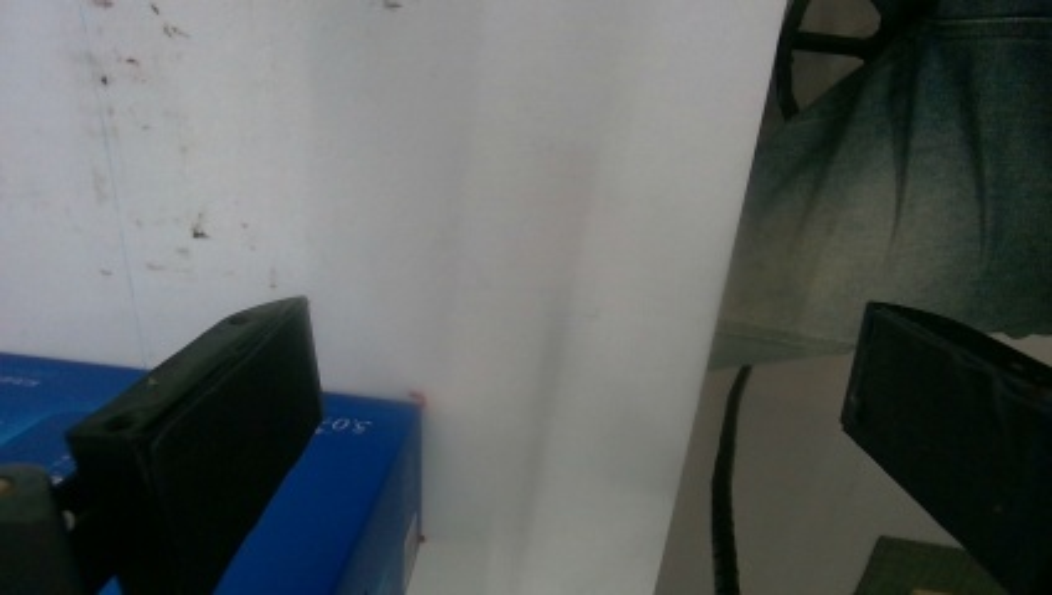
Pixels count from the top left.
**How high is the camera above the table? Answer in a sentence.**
The lens's height over the table is 0.248 m.

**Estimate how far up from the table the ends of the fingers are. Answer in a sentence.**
The tool tip's height over the table is 0.143 m.

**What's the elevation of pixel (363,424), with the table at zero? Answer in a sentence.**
Relative to the table, the height of pixel (363,424) is 0.025 m.

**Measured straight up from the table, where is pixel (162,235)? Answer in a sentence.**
Relative to the table, the height of pixel (162,235) is 0.000 m.

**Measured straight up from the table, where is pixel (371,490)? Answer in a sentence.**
Pixel (371,490) is 0.068 m above the table.

